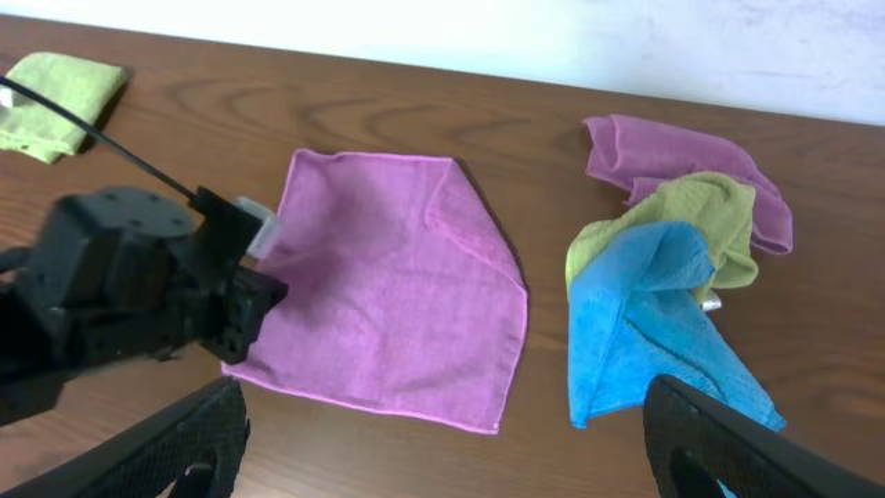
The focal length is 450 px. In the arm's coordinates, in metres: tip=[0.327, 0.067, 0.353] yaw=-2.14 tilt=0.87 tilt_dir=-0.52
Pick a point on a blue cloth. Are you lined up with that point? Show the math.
Blue cloth: at (643, 334)
Spot straight below the gripper: (460, 447)
Error right in the picture ≈ 0.174 m
Error up in the picture ≈ 0.098 m
Picture right, in the arm's axes = (cos(yaw), sin(yaw)) = (cos(-2.14), sin(-2.14)) = (-0.539, -0.842)
Picture up, in the arm's axes = (-sin(yaw), cos(yaw)) = (0.842, -0.539)
Move = error right × picture right + error up × picture up = 0.174 × (-0.539, -0.842) + 0.098 × (0.842, -0.539) = (-0.011, -0.199) m
New position = tip + move = (0.327, 0.067) + (-0.011, -0.199) = (0.316, -0.132) m
Length of the move = √((-0.011)² + (-0.199)²) = 0.199 m
Lined up (within 0.02 m)? 0.199 ≥ 0.02, so no
